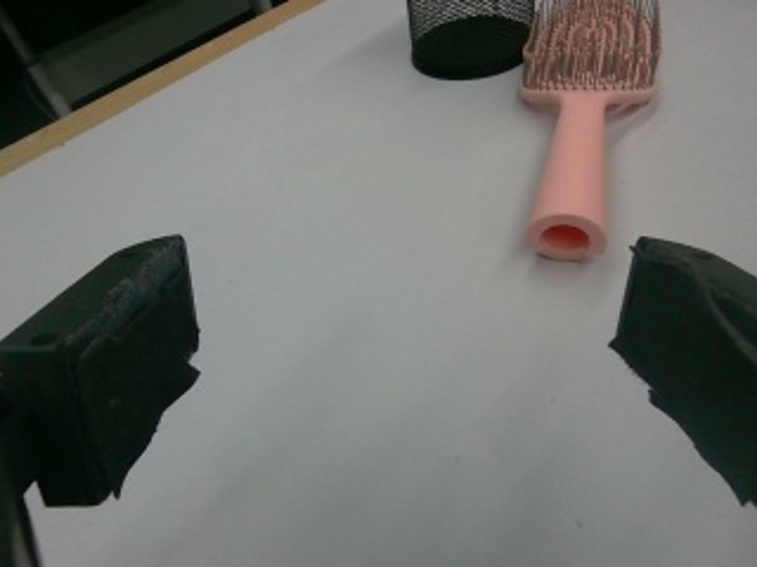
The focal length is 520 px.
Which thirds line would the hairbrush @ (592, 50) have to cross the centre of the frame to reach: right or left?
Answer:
left
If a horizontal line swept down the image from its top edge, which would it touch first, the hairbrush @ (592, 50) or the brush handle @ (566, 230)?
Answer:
the hairbrush
